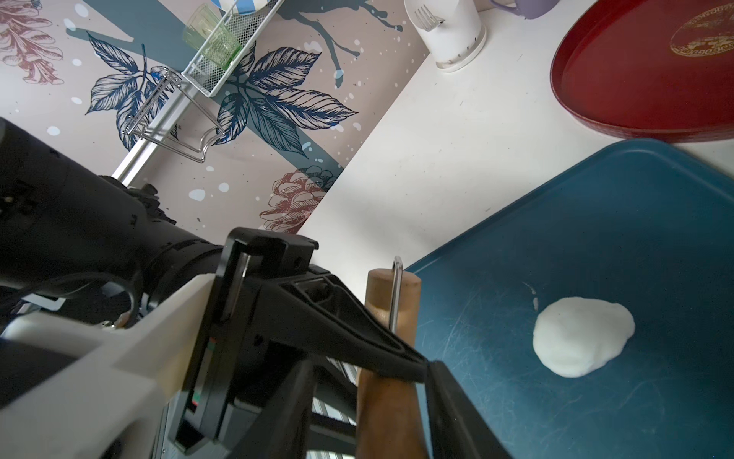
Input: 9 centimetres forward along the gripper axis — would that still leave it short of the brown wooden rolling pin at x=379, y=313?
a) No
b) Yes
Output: a) No
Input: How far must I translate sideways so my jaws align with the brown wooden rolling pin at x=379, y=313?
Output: 0.6 centimetres right
